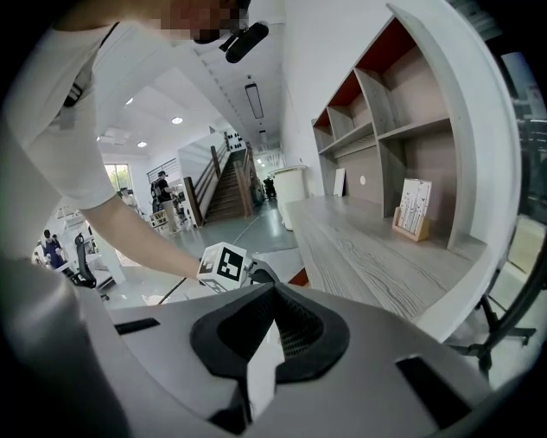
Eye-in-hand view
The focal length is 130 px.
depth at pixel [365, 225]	37.1cm
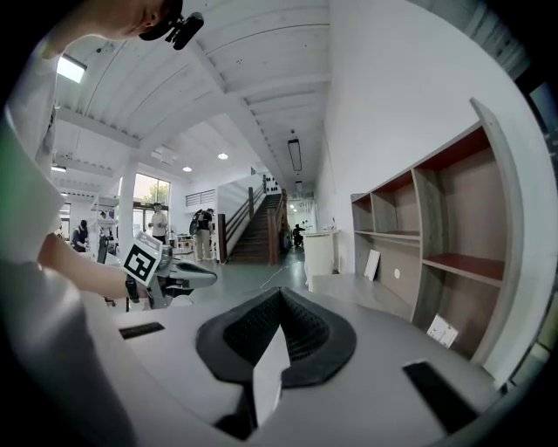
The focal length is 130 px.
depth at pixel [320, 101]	153.1cm
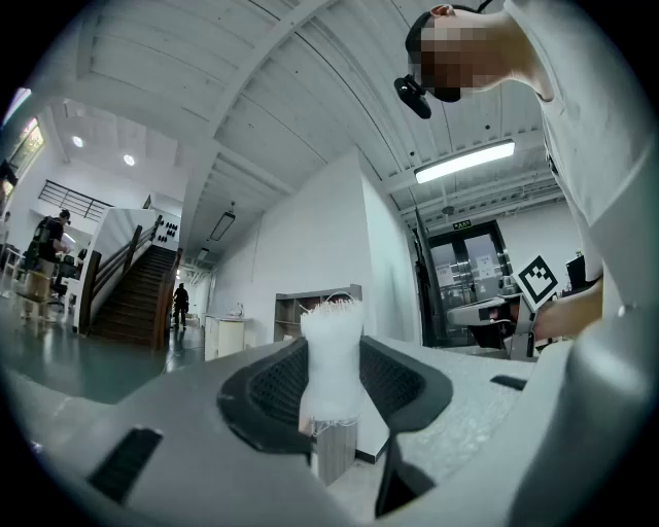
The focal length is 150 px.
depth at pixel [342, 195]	147.2cm
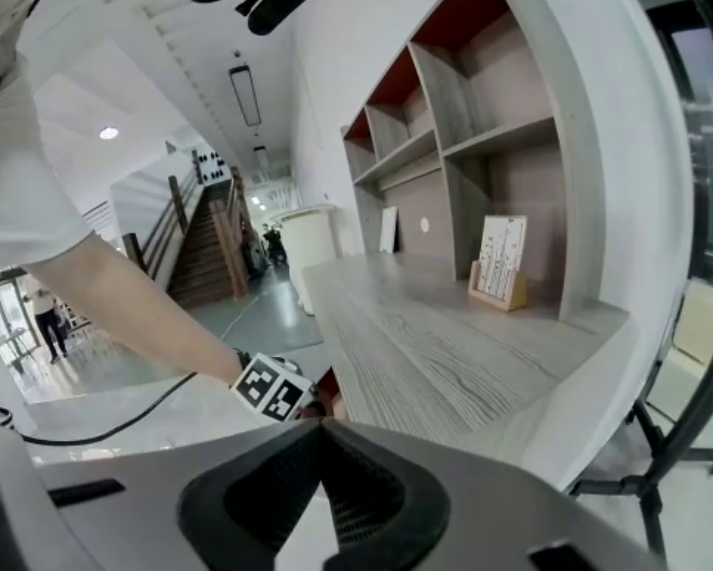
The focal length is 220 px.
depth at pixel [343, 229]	195.1cm
